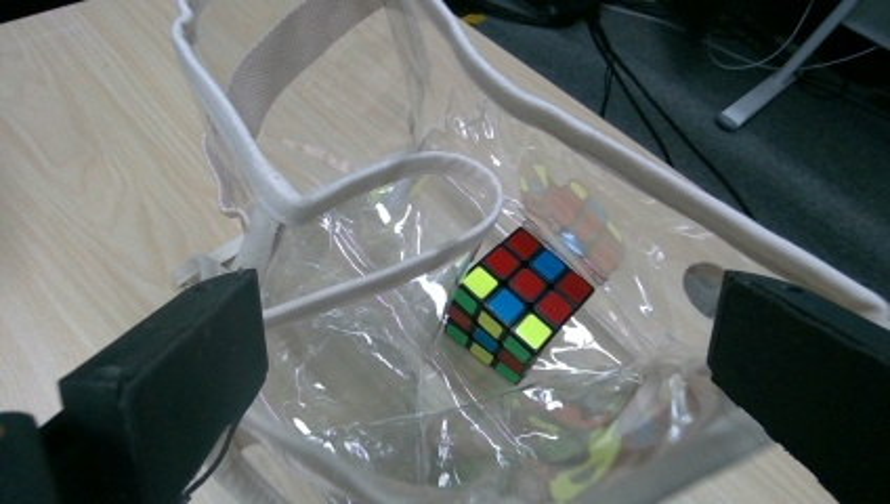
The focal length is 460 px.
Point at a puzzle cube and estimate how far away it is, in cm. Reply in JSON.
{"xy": [521, 295], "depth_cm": 24.0}
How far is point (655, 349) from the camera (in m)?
0.297
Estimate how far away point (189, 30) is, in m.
0.152
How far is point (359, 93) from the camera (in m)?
0.386
